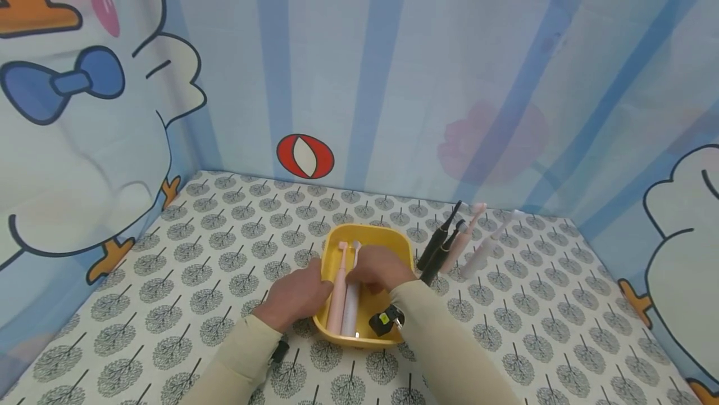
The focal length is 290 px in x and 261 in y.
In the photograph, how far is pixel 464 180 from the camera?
72.7 centimetres

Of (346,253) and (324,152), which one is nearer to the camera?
(346,253)

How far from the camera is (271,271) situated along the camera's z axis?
0.545m

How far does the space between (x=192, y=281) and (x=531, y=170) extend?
76.2 cm

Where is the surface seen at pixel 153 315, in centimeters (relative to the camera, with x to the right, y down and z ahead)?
(-32.4, 19.5, 45.5)

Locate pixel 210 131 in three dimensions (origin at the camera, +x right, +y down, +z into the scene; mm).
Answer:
(-347, -182, 673)

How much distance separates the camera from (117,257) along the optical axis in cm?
51.3

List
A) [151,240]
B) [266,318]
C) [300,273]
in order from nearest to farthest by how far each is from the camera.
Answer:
[266,318] → [300,273] → [151,240]

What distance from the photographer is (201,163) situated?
73.1cm

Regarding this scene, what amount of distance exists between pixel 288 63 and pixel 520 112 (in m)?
0.474

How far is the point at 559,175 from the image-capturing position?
698 millimetres

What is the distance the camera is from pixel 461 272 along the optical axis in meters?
0.600

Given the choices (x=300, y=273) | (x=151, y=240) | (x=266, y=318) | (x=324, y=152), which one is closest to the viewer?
(x=266, y=318)

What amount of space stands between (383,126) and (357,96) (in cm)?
9.0

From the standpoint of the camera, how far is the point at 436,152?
2.221 feet

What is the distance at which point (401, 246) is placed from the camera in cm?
57.7

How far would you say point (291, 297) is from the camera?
40.1cm

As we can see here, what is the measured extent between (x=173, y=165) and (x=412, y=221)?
1.833ft

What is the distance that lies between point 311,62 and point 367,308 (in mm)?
504

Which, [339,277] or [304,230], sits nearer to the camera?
[339,277]

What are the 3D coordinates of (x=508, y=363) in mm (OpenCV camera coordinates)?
(243, 291, 477)

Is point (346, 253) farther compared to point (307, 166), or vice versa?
point (307, 166)

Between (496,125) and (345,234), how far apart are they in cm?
41.1
